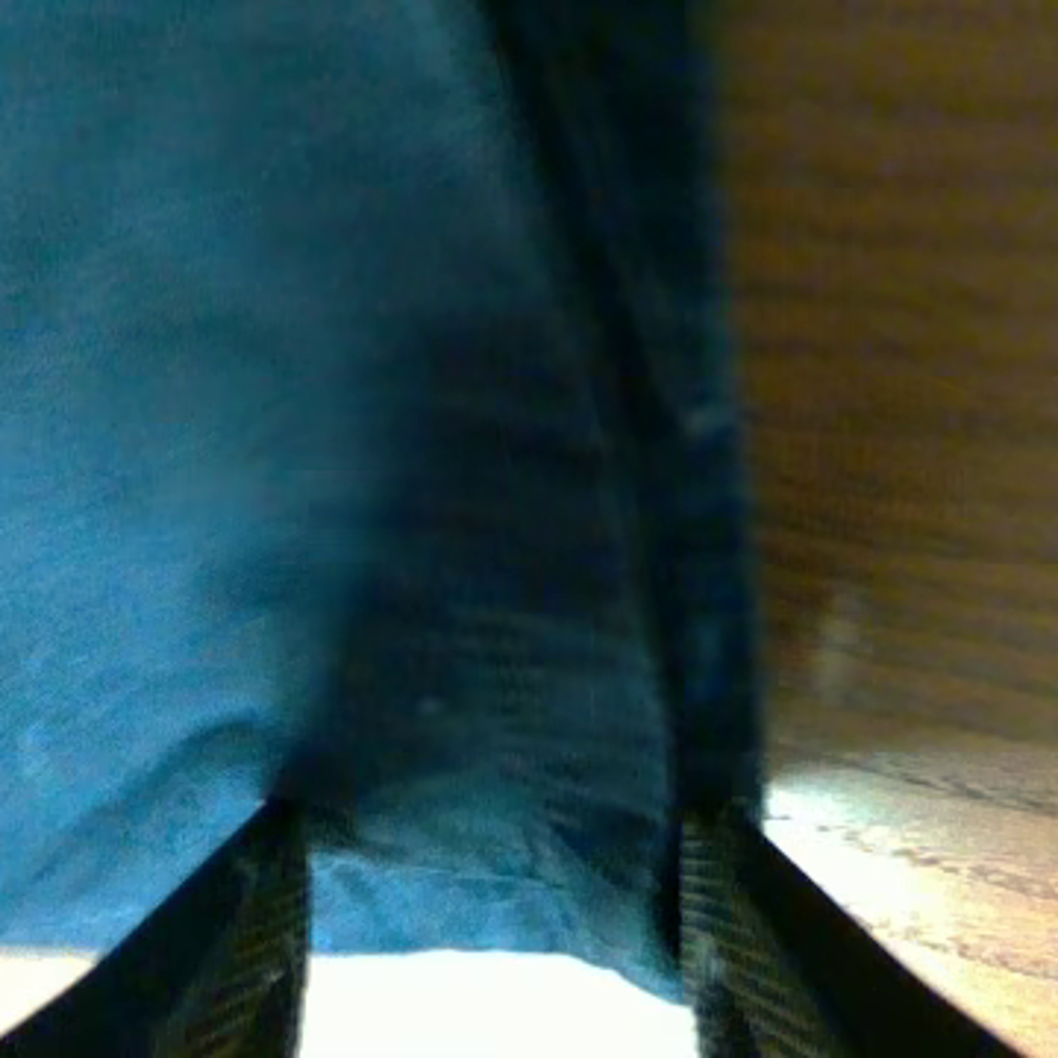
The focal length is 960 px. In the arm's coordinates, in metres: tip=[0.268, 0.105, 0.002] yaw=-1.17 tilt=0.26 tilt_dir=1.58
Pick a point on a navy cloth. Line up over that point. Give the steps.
Navy cloth: at (148, 424)
Spot straight below the gripper: (519, 787)
Error right in the image ~ -0.042 m
Error up in the image ~ 0.040 m
Image right, in the arm's axes = (cos(yaw), sin(yaw)) = (cos(-1.17), sin(-1.17)) = (0.390, -0.921)
Image up, in the arm's axes = (-sin(yaw), cos(yaw)) = (0.921, 0.390)
Move = error right * image right + error up * image up = -0.042 * (0.390, -0.921) + 0.040 * (0.921, 0.390) = (0.020, 0.054) m
New position = tip + move = (0.268, 0.105) + (0.020, 0.054) = (0.288, 0.159) m
Distance to move = sqrt(0.020**2 + 0.054**2) = 0.058 m
Lined up before moving (within 0.02 m)? 0.058 >= 0.02, so no
